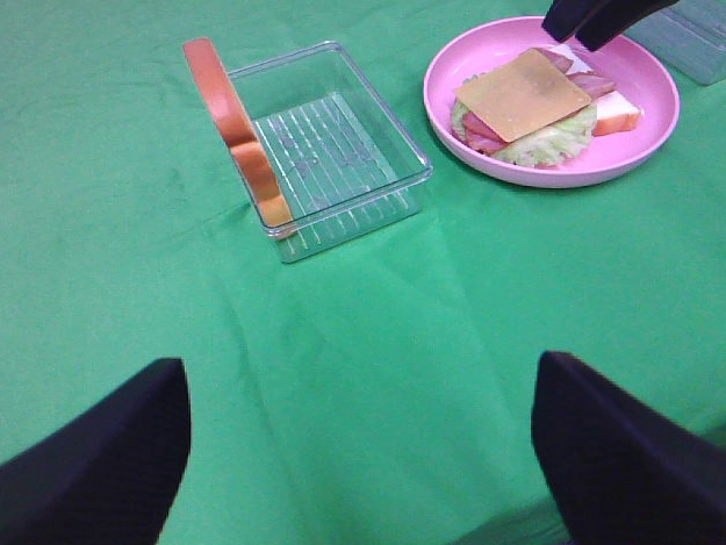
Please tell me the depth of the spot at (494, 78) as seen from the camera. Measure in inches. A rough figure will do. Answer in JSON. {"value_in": 20}
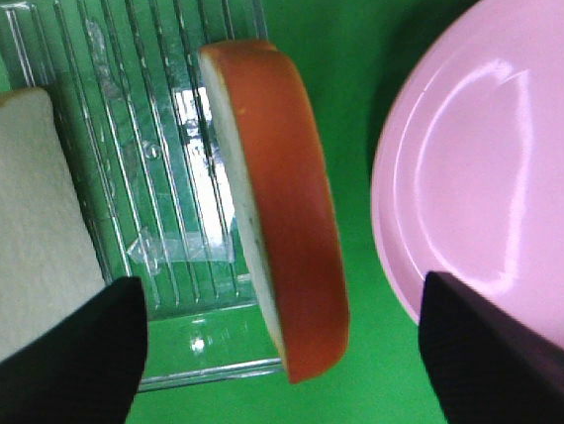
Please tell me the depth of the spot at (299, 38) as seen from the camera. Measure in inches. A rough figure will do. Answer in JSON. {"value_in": 9}
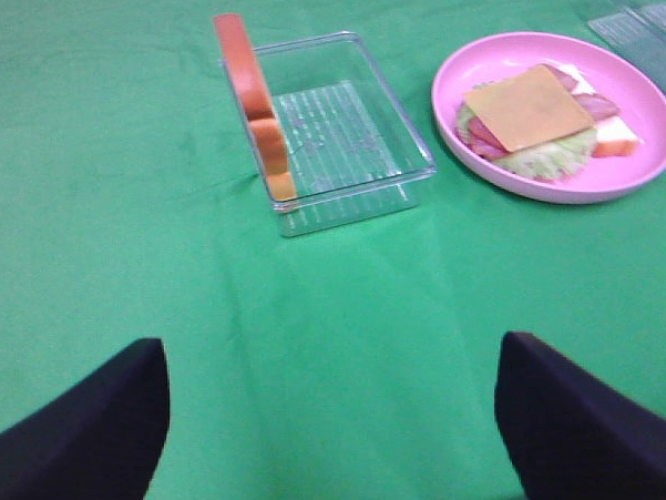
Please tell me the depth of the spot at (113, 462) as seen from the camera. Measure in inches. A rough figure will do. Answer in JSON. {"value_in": 4}
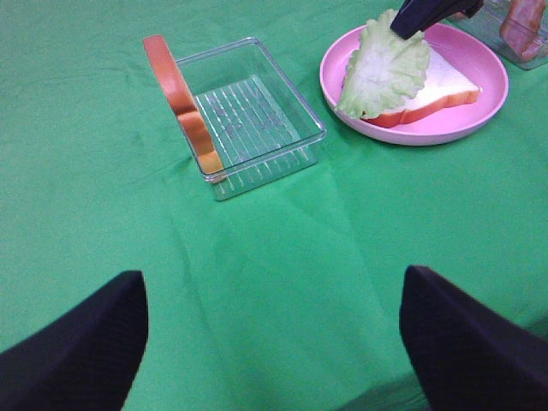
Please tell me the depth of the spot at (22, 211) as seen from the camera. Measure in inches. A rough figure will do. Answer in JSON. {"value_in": 18}
